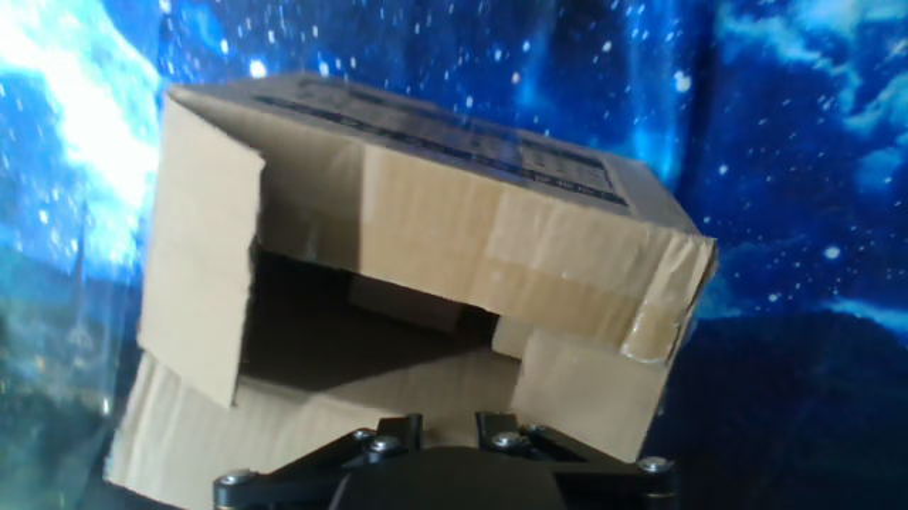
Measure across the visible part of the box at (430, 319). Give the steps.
Actual size ≈ 21.0 cm
Opposite edges: (144, 275), (673, 358)
Apparent size = √((673 − 144)² + (358 − 275)²) = 535 px
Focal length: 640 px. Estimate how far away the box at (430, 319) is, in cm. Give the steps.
Depth = focal length × actual size ÷ apparent size = 640 × 21.0 ÷ 535 = 25.1 cm
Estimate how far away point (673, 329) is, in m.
0.24
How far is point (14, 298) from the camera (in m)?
0.42
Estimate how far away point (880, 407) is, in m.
0.41
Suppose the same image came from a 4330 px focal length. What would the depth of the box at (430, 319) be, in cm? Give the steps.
Depth = focal length × actual size ÷ apparent size = 4330 × 21.0 ÷ 535 = 170.0 cm
